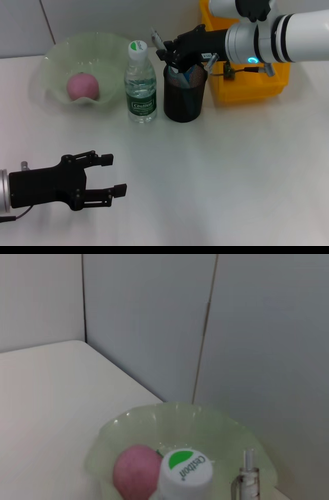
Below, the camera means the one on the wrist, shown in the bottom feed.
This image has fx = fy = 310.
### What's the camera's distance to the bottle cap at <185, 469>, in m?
The camera is separated from the bottle cap at <185, 469> by 0.18 metres.

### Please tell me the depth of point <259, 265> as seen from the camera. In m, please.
Relative to the camera, point <259, 265> sits at a depth of 0.34 metres.

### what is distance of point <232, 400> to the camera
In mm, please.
Point <232, 400> has a depth from the camera of 428 millimetres.

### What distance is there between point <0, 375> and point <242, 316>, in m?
Going straight from point <0, 375> to point <242, 316> covers 0.46 metres.

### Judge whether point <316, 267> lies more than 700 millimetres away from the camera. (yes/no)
no

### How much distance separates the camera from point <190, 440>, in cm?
The estimated depth of point <190, 440> from the camera is 45 centimetres.

